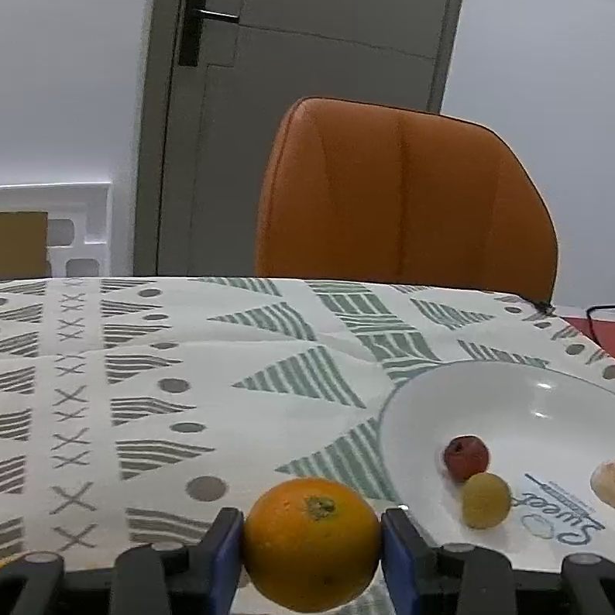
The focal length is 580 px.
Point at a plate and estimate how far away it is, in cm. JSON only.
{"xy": [546, 424], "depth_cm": 33.4}
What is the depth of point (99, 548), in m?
0.223
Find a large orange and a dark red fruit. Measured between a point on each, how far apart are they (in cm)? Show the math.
Large orange: pixel (310, 533), depth: about 12.9 cm
Dark red fruit: pixel (465, 456), depth: about 28.3 cm
Gap in the image plane: about 7.6 cm
Depth gap = 28.3 - 12.9 = 15.4 cm
Straight-line distance = sqrt(gap in the image plane^2 + depth gap^2) = sqrt(7.6^2 + 15.4^2) = 17.2 cm
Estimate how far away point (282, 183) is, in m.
0.645
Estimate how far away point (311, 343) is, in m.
0.400
